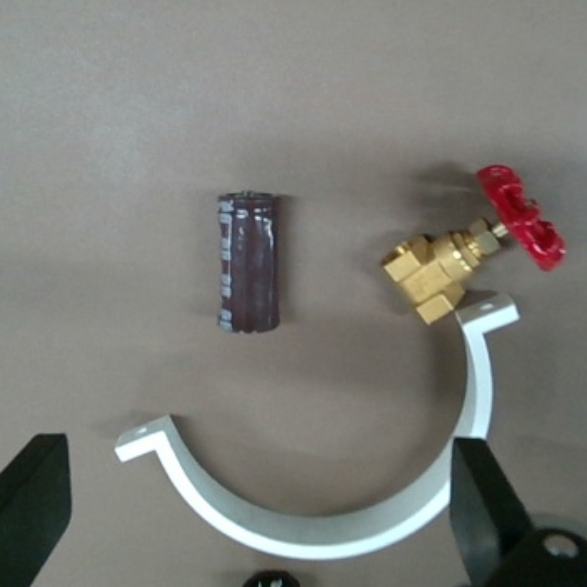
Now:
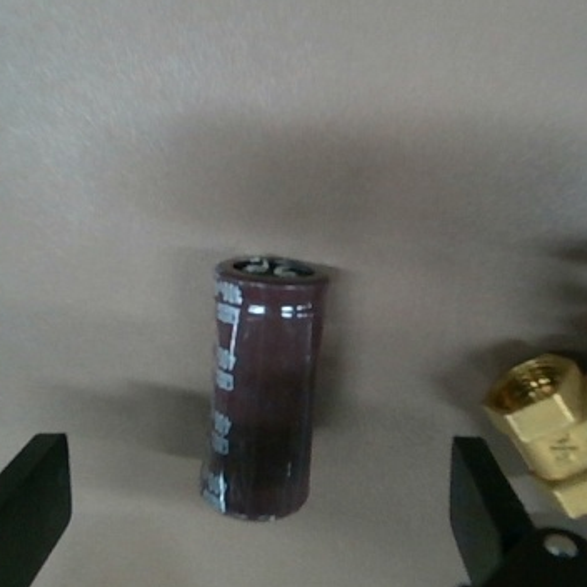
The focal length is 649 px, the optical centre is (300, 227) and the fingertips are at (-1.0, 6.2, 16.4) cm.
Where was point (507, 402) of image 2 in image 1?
[386, 260]
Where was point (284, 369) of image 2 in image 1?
[258, 245]
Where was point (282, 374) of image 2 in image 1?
[257, 248]
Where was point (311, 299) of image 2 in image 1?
[270, 205]
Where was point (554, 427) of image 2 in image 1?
[410, 271]
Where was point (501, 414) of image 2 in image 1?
[383, 267]
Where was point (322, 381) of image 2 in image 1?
[286, 260]
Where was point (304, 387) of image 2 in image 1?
[270, 255]
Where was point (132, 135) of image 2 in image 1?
[165, 128]
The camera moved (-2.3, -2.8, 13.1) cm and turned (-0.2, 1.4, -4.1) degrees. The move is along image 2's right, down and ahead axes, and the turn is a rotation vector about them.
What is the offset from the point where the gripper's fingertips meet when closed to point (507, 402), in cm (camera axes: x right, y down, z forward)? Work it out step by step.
Same point in image 1: (386, 260)
Lens distortion: small
Corrected for the turn = (386, 260) rotated by (0.2, -1.4, 4.1) degrees = (367, 263)
Parallax in x = 367 - 507 = -140 px
Pixels from centre = 367 - 300 = 67 px
Depth = (focal length * move right - pixels from centre * move ahead) / parallax = (649 * (-2.3) - 67 * 13.1) / (-140) = (-1492.7 - 877.7) / (-140) = -2370.4 / (-140) = 16.9 cm
Right of the camera = (x - centre x) * depth / focal length = (507 - 300) * 16.9 / 649 = 5.4 cm
Down from the camera = (y - centre y) * depth / focal length = (402 - 227) * 16.9 / 649 = 4.6 cm
Offset = (right, down, depth) - fingertips = (5.4, 4.6, 16.9) - (-1.0, 6.2, 16.4) = (6.4, -1.6, 0.5) cm
If I closed now, would that point be between the fingertips? no
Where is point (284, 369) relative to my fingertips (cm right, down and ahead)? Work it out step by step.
Same point in image 1: (258, 245)
Lens distortion: small
Corrected for the turn = (258, 245) rotated by (0.2, -1.4, 4.1) degrees = (241, 239)
Parallax in y = 239 - 369 = -130 px
Pixels from centre = 239 - 227 = 12 px
Depth = (focal length * move down - pixels from centre * move ahead) / parallax = (649 * (-2.8) - 12 * 13.1) / (-130) = (-1817.2 - 157.2) / (-130) = -1974.4 / (-130) = 15.2 cm
Right of the camera = (x - centre x) * depth / focal length = (284 - 300) * 15.2 / 649 = -0.4 cm
Down from the camera = (y - centre y) * depth / focal length = (369 - 227) * 15.2 / 649 = 3.3 cm
Offset = (right, down, depth) - fingertips = (-0.4, 3.3, 15.2) - (-1.0, 6.2, 16.4) = (0.6, -2.9, -1.2) cm
If I closed now, would that point be between the fingertips? no
